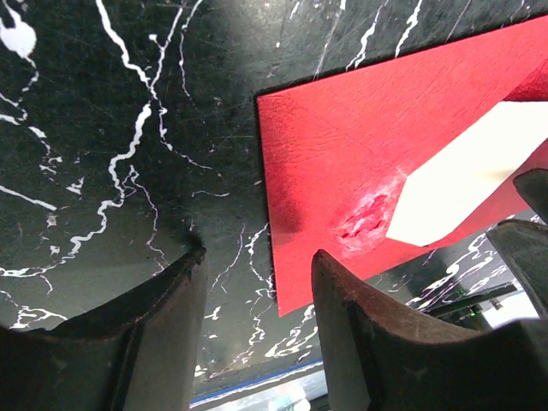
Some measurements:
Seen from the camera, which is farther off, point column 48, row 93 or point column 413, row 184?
Point column 413, row 184.
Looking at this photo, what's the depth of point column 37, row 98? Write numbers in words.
Eight centimetres.
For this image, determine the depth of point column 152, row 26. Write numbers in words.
Eight centimetres.
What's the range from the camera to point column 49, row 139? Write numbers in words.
Nine centimetres.
